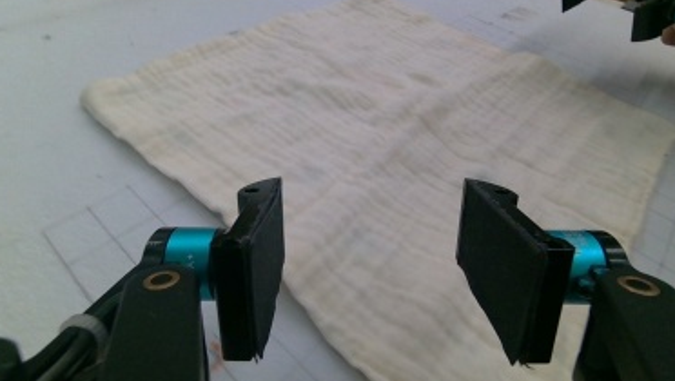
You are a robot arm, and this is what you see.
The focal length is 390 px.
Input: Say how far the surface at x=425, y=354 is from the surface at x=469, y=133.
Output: Approx. 6.2 inches
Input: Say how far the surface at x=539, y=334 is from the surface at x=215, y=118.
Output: Approx. 8.2 inches
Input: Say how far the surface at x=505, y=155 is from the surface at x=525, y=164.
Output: Approx. 0.5 inches
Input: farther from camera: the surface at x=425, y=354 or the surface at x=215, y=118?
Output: The surface at x=215, y=118
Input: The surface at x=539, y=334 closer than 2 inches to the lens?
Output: No
